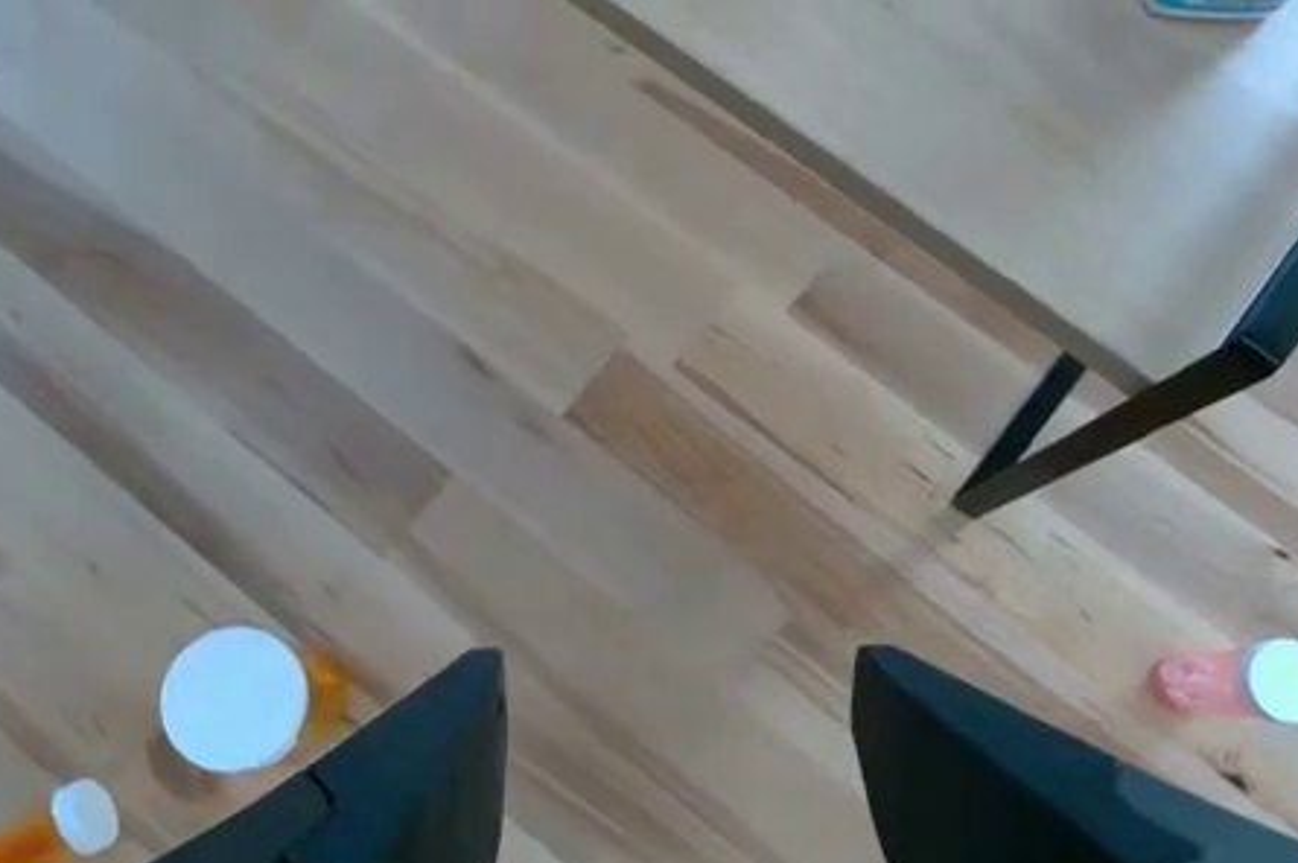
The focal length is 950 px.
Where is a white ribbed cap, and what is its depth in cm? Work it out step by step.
Location: (231, 695)
Edges: (161, 699), (307, 699)
Span in pixels = 307 − 161 = 146 px
Actual span ≈ 4.7 cm
Distance = focal length × actual span / span in pixels = 950 × 4.7 / 146 = 30.6 cm
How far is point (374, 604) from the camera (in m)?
0.363
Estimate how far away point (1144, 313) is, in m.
0.227
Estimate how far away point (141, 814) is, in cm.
35.1
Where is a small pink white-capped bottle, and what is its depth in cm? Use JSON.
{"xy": [1270, 680], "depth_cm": 29.5}
